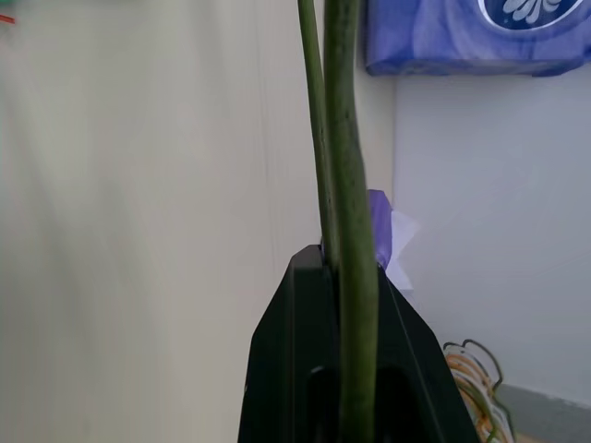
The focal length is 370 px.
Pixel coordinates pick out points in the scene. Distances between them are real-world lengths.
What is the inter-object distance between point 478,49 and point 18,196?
1.516 feet

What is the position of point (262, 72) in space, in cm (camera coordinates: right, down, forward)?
(-2.3, -12.1, 29.5)

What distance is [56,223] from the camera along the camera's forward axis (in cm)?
16.8

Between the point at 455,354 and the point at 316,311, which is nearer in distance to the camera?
the point at 316,311

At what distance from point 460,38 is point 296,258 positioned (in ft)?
1.443

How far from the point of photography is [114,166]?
0.190m

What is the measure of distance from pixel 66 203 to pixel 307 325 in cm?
15.4

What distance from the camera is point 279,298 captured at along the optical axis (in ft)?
0.239

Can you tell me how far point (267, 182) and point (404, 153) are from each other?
0.387 meters

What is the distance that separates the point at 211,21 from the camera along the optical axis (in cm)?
24.0

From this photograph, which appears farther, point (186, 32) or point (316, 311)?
point (186, 32)

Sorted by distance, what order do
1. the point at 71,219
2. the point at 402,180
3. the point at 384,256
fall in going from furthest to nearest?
the point at 402,180 → the point at 384,256 → the point at 71,219

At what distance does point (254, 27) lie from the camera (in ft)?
0.916

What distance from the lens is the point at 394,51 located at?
1.390ft

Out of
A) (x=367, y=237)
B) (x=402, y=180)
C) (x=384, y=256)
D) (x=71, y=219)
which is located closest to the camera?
(x=367, y=237)

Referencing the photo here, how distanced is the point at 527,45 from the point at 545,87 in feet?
0.418

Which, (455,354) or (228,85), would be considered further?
(455,354)

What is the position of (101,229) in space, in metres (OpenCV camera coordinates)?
(-0.098, 0.004, 0.187)

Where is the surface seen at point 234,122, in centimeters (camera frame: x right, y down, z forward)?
(-4.2, -7.4, 27.1)

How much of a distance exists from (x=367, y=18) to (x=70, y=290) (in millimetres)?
438

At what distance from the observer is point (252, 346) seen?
65 mm

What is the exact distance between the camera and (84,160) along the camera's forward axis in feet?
0.577

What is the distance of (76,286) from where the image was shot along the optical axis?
178mm
